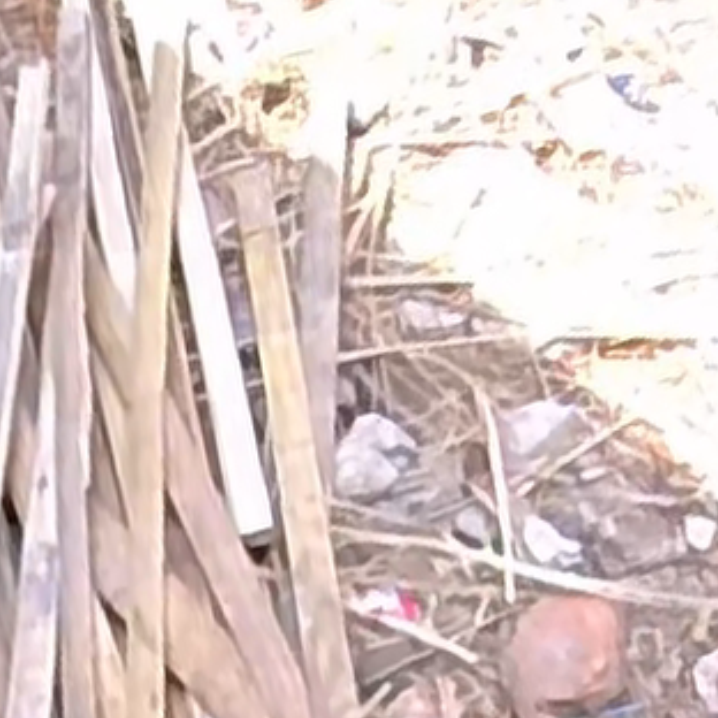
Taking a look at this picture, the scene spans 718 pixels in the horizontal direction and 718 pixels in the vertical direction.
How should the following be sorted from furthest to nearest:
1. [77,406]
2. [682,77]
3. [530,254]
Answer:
[682,77] > [530,254] > [77,406]

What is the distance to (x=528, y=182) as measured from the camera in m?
1.105

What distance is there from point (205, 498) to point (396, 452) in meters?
0.120

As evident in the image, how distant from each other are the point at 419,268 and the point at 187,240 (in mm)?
152

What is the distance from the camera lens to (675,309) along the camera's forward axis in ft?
3.391

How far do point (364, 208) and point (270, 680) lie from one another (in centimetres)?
36.3

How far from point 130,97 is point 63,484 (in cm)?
35.3

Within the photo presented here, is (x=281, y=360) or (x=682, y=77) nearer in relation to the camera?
(x=281, y=360)

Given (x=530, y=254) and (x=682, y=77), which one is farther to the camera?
(x=682, y=77)

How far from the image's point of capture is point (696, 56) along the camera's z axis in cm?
118.4

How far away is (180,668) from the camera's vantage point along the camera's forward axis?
85.1cm

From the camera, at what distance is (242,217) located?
42.85 inches

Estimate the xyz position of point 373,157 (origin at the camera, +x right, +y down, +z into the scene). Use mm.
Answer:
(11, -137, 1127)

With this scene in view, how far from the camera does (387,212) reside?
1.103m

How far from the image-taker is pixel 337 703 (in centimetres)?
81.5

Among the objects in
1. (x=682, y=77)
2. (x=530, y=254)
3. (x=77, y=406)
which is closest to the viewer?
(x=77, y=406)

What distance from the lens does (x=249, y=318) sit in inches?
40.18

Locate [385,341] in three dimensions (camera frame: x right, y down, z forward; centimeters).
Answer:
(1.7, -1.0, 101.4)

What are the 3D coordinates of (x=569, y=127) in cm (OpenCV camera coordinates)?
(14.6, -15.9, 113.6)

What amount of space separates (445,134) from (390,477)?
297 mm

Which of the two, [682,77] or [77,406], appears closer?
[77,406]

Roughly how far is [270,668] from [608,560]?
211 mm

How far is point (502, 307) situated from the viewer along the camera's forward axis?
104.2 centimetres
